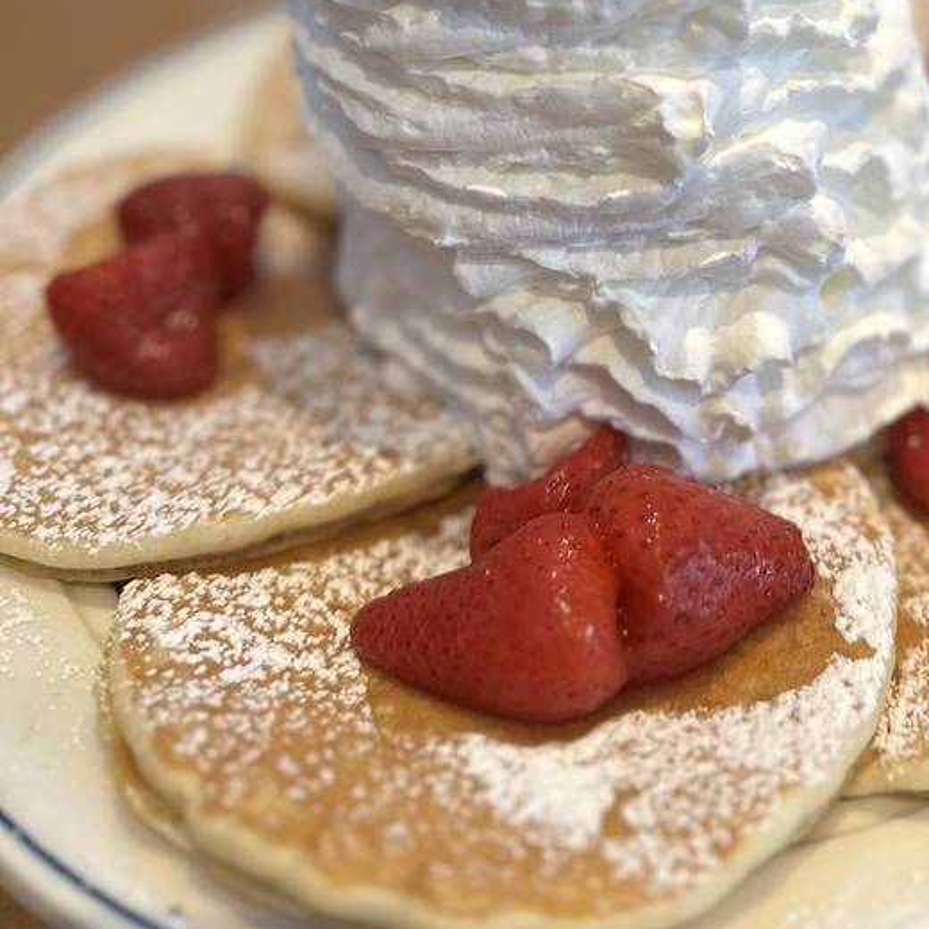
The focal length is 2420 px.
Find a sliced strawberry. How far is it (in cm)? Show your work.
Position in the image: (508, 627)
Opposite edges: (354, 645), (615, 610)
Span in pixels = sqrt((615 - 354)**2 + (645 - 610)**2) = 263 px
Actual span ~ 4.0 cm
Depth = focal length * actual span / span in pixels = 2420 * 4.0 / 263 = 36.8 cm
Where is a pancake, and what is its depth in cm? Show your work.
Position in the image: (483, 781)
Opposite edges: (134, 754), (874, 722)
Span in pixels = sqrt((874 - 134)**2 + (754 - 722)**2) = 741 px
Actual span ~ 11.0 cm
Depth = focal length * actual span / span in pixels = 2420 * 11.0 / 741 = 35.9 cm
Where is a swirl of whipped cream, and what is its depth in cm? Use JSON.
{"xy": [606, 50], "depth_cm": 37.9}
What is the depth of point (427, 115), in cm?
38.4
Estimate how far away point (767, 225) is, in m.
0.393
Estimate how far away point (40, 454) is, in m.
0.406
